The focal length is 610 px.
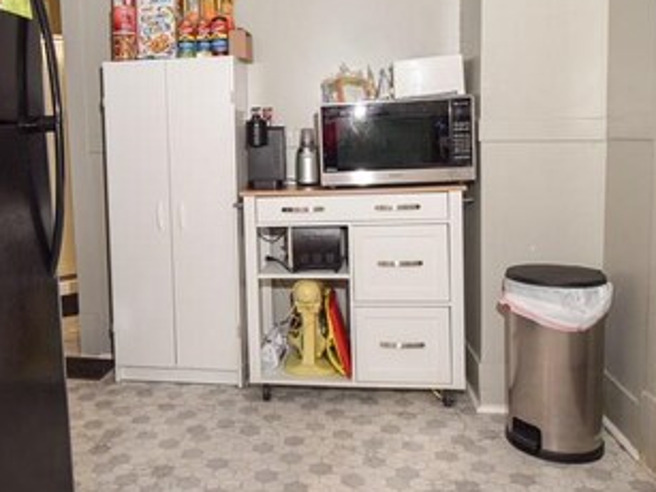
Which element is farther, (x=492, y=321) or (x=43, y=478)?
(x=492, y=321)

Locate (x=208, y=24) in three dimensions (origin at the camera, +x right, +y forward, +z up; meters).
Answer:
(-0.55, 2.62, 1.01)

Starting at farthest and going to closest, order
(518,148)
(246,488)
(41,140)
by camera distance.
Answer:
1. (518,148)
2. (246,488)
3. (41,140)

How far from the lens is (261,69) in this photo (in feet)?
9.69

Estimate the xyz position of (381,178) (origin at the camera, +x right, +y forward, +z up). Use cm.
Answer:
(21, 258, 29)

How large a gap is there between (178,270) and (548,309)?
1500 millimetres

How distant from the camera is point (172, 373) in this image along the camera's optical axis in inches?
110

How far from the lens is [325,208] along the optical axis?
2544mm

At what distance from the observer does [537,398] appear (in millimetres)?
2278

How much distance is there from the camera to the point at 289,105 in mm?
2975

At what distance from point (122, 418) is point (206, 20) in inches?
69.6

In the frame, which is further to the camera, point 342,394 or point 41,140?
point 342,394

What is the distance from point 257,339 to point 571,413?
1215 millimetres

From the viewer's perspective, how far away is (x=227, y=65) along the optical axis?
252 cm

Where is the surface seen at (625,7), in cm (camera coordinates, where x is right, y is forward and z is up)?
(104, 224, 86)

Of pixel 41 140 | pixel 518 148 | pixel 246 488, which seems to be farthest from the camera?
pixel 518 148

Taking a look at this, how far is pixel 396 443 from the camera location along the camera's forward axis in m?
2.35

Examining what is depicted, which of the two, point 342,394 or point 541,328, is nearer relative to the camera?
point 541,328

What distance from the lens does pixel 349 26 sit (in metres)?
2.89

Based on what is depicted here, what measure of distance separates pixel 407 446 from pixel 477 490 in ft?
1.07

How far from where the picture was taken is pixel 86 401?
8.67ft

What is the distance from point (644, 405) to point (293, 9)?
2.17 metres

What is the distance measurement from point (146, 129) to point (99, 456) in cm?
134
